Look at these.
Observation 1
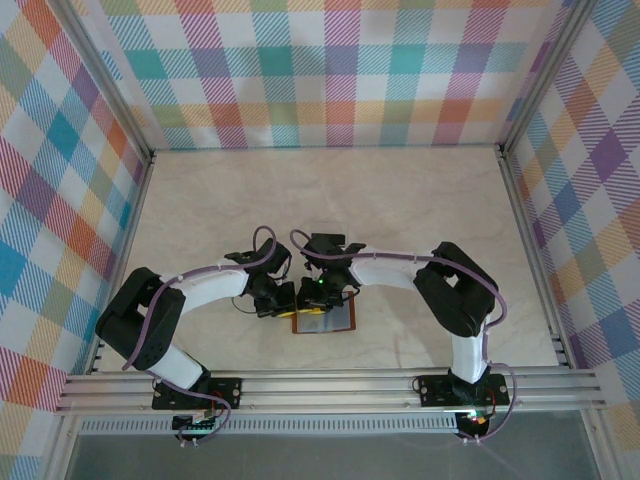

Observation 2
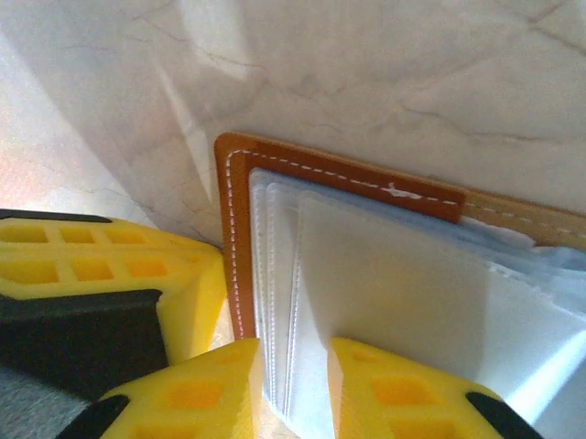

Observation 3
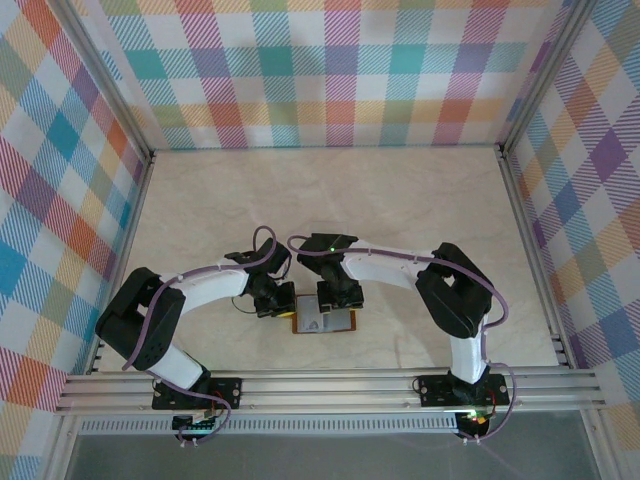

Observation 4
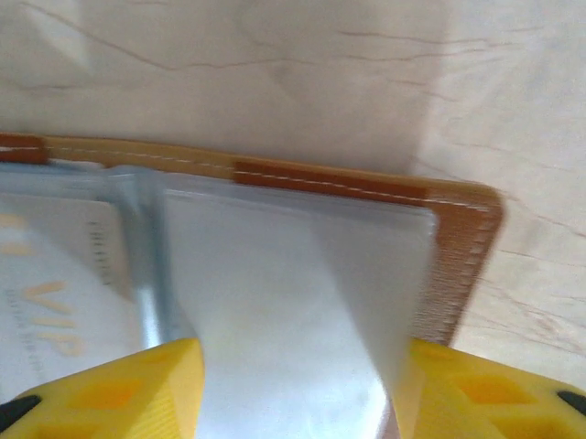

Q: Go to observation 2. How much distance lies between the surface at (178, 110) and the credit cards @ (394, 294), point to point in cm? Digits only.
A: 7.2
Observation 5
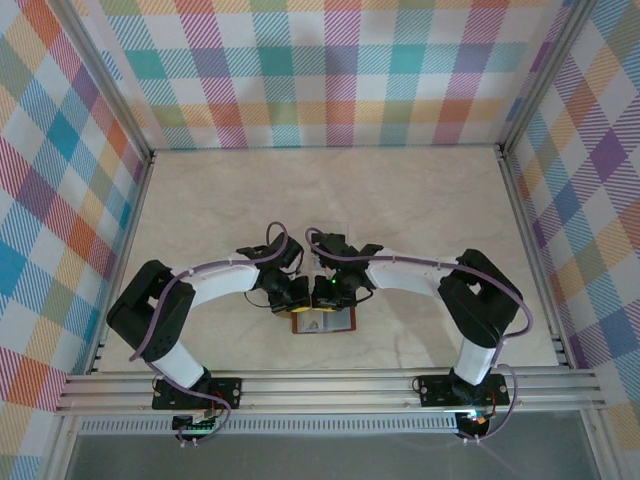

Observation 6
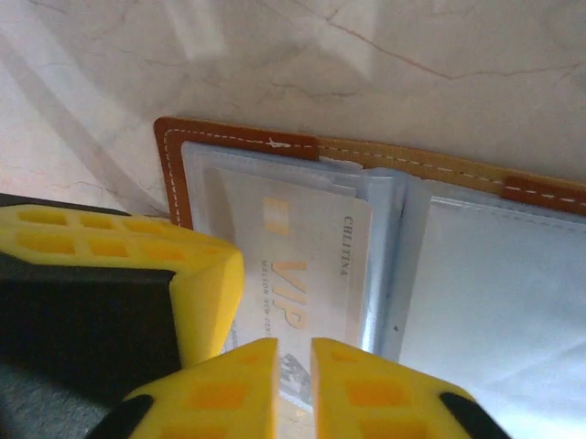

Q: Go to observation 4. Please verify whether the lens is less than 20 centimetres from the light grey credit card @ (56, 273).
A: yep
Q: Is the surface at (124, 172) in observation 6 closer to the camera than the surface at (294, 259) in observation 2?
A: nope
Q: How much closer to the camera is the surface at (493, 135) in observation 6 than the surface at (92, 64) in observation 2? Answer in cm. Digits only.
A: 2.9
